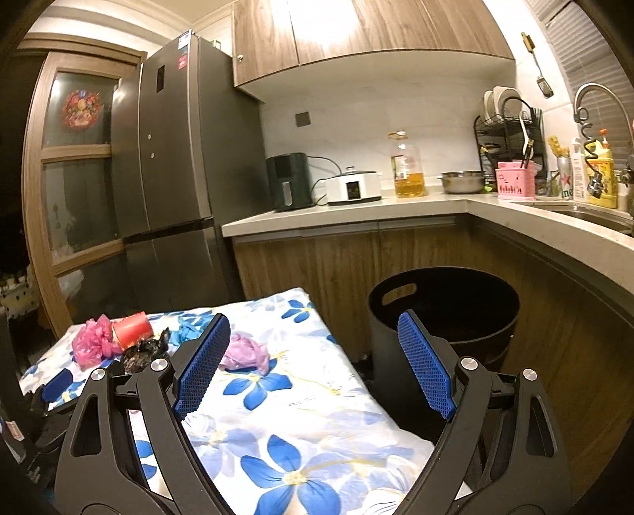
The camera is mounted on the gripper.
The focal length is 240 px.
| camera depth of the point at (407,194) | 43.2 in |
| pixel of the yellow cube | no yellow cube in view |
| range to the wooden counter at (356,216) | 33.4 in |
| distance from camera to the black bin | 15.5 in |
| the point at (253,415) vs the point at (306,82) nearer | the point at (253,415) |
